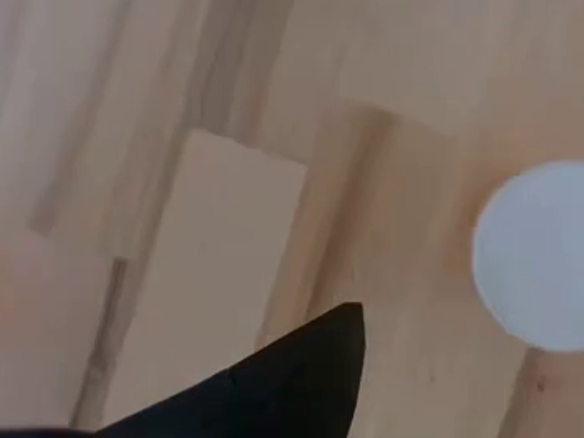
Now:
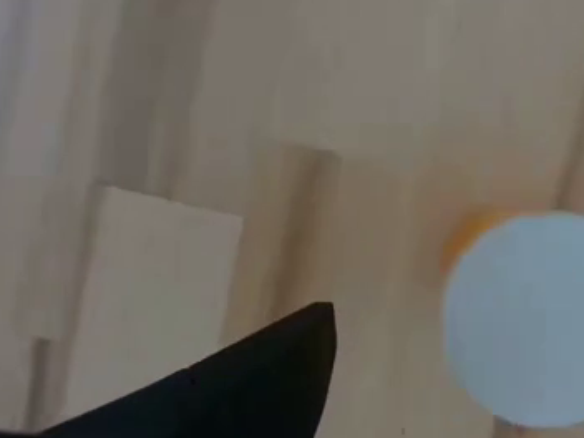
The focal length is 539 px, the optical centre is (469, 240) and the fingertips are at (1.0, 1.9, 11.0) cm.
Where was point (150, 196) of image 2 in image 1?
[229, 139]
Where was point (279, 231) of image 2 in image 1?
[340, 180]
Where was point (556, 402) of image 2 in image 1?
[576, 328]
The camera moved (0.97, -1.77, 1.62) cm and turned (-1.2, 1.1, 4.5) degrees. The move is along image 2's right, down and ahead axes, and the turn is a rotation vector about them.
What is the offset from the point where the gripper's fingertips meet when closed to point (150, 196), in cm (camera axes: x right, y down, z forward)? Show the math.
Match in image 1: (229, 139)
Lens distortion: small
With the camera's turn undone = (229, 139) rotated by (1.2, -1.1, -4.5) degrees = (208, 146)
Parallax in x = 208 - 150 = 58 px
Pixels from centre = 208 - 469 = -261 px
Depth = (focal length × move right - pixels from centre × move ahead) / parallax = (539 × 0.97 - (-261) × 1.62) / 58 = (522.83 - (-422.82)) / 58 = 945.65 / 58 = 16.3 cm
Right of the camera ≈ -9.8 cm
Down from the camera ≈ -1.3 cm
From the fingertips = (right, down, depth) - fingertips = (-9.8, -1.3, 16.3) - (1.0, 1.9, 11.0) = (-10.8, -3.2, 5.3) cm
Between the fingers? no
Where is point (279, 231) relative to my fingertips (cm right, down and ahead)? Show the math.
Match in image 1: (340, 180)
Lens distortion: small
With the camera's turn undone = (340, 180) rotated by (1.2, -1.1, -4.5) degrees = (324, 179)
Parallax in y = 179 - 231 = -52 px
Pixels from centre = 179 - 240 = -61 px
Depth = (focal length × move down - pixels from centre × move ahead) / parallax = (539 × (-1.77) - (-61) × 1.62) / (-52) = (-954.03 - (-98.82)) / (-52) = -855.21 / (-52) = 16.4 cm
Right of the camera = (x - centre x) × depth / focal length = (279 - 469) × 16.4 / 539 = -5.8 cm
Down from the camera = (y - centre y) × depth / focal length = (231 - 240) × 16.4 / 539 = -0.3 cm
From the fingertips = (right, down, depth) - fingertips = (-5.8, -0.3, 16.4) - (1.0, 1.9, 11.0) = (-6.8, -2.2, 5.4) cm
Between the fingers? no
